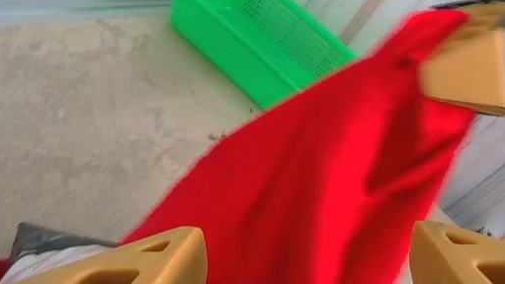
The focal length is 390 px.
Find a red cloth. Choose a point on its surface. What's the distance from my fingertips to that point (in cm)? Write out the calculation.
Where the fingertips would meet: at (304, 240), depth ≈ 9.4 cm
Red cloth: at (306, 201), depth ≈ 17.9 cm
Ahead = object depth − fingertip depth = 17.9 − 9.4 = 8.5 cm
Right of the fingertips ≈ 0.2 cm
Down from the fingertips ≈ 1.3 cm
Total distance = √(ahead² + right² + down²) = √(8.5² + 0.2² + 1.3²) = 8.6 cm
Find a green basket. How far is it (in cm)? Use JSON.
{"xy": [220, 23], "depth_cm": 60.2}
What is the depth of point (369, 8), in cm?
80.4
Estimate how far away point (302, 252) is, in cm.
17.6
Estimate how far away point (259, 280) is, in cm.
18.1
